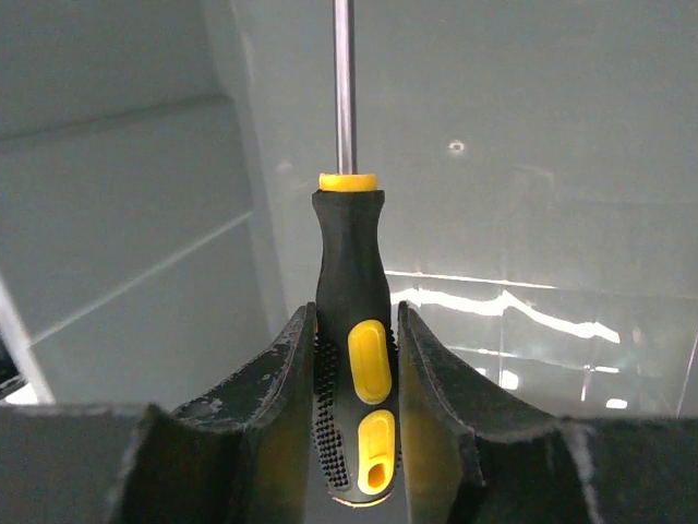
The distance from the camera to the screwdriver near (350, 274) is 127 mm.
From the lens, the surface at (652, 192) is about 215 mm away.
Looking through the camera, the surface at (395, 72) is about 238 mm away.
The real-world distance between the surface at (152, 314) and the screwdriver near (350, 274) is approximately 145 mm.
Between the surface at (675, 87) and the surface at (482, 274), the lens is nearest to the surface at (675, 87).
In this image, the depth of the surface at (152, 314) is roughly 232 mm.
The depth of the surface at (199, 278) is 262 mm.
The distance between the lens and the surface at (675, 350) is 241 mm.
